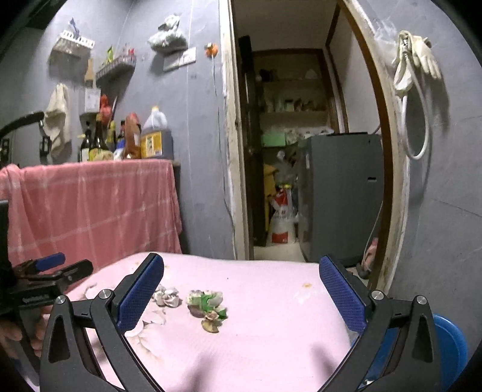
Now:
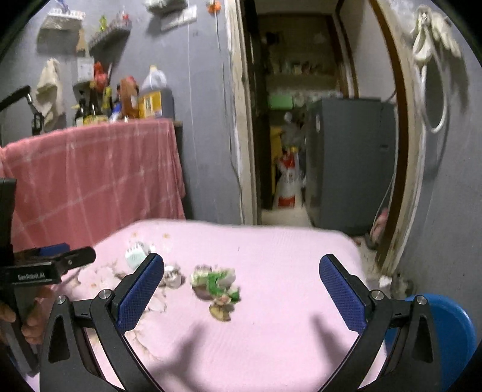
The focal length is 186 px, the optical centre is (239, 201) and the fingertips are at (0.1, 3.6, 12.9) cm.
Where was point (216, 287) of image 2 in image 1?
[207, 305]
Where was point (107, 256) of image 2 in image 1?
[112, 279]
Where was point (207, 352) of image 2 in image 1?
[198, 354]
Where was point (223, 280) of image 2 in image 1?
[213, 300]
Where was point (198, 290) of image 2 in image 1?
[193, 308]
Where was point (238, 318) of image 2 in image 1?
[224, 331]
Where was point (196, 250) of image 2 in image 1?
[192, 278]
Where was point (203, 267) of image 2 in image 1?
[197, 291]
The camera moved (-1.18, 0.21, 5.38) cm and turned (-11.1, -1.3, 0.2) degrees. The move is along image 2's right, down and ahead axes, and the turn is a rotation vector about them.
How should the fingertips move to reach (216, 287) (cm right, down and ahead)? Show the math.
Same point in image 1: (207, 305)
Lens distortion: too large to triangulate
Estimated depth ≈ 17.1 cm
Right of the camera ≈ -2.2 cm
Down from the camera ≈ 8.6 cm
From the fingertips = (right, down, depth) - fingertips = (-2.2, 8.6, 17.1) - (0.1, 3.6, 12.9) = (-2.3, 5.0, 4.2) cm
Would closing now pinch that exact spot? no
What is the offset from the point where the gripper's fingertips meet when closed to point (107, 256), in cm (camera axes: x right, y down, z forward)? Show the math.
Same point in image 1: (112, 279)
Lens distortion: too large to triangulate
Estimated depth ≈ 24.9 cm
Right of the camera ≈ -22.4 cm
Down from the camera ≈ 9.4 cm
From the fingertips = (right, down, depth) - fingertips = (-22.4, 9.4, 24.9) - (0.1, 3.6, 12.9) = (-22.5, 5.8, 12.0) cm
Would closing now pinch that exact spot? no
